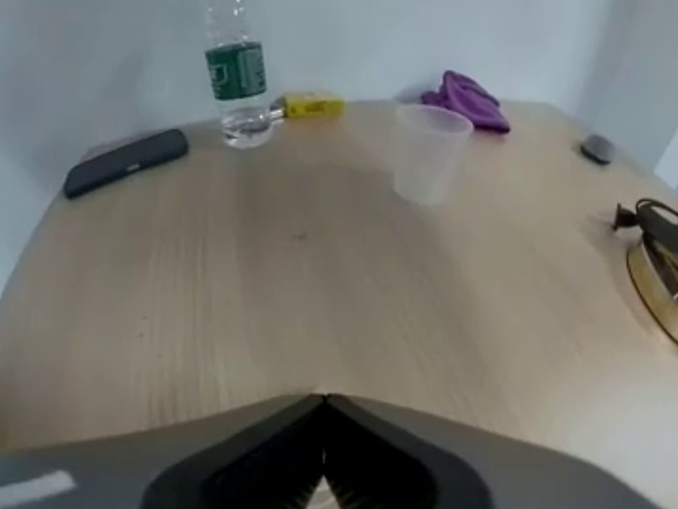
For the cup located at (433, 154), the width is 56mm.
